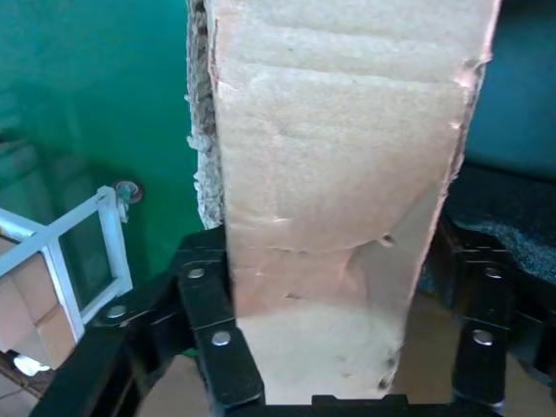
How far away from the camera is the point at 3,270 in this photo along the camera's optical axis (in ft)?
3.545

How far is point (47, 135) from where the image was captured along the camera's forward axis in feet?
5.296

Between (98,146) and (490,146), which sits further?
(98,146)

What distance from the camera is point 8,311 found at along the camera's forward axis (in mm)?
1116

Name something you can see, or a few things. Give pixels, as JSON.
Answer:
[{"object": "carton", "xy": [337, 140]}]

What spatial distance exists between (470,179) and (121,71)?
3.902 feet

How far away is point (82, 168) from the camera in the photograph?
1.641 meters

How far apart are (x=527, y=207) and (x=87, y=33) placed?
1.301m

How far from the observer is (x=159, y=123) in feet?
4.405

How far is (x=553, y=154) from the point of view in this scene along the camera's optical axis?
343 mm

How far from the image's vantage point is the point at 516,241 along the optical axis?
0.299 metres

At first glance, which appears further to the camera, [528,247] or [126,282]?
[126,282]

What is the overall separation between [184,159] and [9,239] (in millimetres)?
539

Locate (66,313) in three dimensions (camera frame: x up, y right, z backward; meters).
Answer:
(-0.314, -0.630, -1.307)

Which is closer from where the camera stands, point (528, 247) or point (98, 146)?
point (528, 247)

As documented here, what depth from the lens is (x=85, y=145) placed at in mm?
1553

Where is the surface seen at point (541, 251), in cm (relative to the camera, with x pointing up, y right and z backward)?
(-3.0, 18.7, -29.0)

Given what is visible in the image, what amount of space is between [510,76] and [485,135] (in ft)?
0.175
